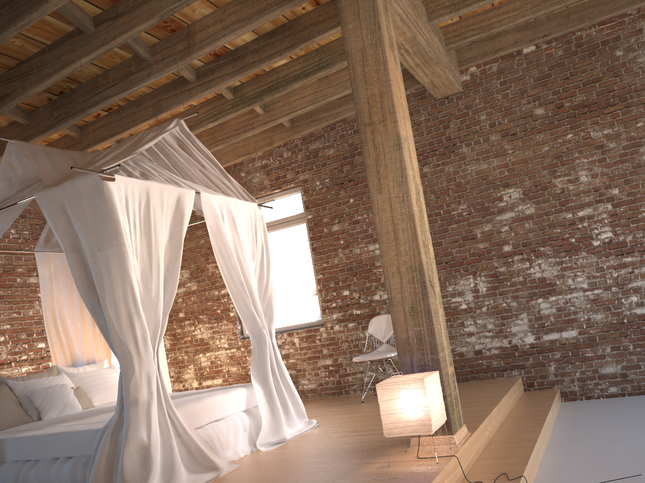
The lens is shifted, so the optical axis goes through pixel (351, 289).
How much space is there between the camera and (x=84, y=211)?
11.8 ft

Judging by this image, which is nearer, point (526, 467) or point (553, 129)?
point (526, 467)

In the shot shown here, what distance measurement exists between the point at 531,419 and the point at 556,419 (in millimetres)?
595

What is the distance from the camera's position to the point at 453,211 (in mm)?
6147

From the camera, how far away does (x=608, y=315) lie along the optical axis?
552 centimetres

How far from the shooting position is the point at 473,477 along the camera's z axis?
3.35 m

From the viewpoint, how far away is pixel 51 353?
18.0ft

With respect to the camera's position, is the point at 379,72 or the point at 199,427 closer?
the point at 379,72

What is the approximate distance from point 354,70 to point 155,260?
6.11 ft

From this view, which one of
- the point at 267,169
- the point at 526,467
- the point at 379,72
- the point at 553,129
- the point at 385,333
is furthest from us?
the point at 267,169

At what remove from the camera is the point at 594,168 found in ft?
18.2

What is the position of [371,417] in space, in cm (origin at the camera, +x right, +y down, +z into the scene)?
(20, 116, 500)

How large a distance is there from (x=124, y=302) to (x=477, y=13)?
167 inches

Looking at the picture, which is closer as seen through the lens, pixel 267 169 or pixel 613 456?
pixel 613 456

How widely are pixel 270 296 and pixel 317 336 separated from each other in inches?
80.1

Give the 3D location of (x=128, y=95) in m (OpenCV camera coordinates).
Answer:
(-2.22, -1.94, 5.56)

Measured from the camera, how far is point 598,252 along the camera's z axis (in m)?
5.55

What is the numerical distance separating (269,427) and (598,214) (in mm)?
3781

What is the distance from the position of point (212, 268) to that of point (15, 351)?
2.50 m

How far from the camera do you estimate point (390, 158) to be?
12.0 feet

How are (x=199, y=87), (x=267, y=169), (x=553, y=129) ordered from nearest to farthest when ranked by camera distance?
(x=199, y=87) → (x=553, y=129) → (x=267, y=169)

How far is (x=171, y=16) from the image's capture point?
447 cm

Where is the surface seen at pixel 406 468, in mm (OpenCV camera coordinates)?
(330, 1038, 3209)
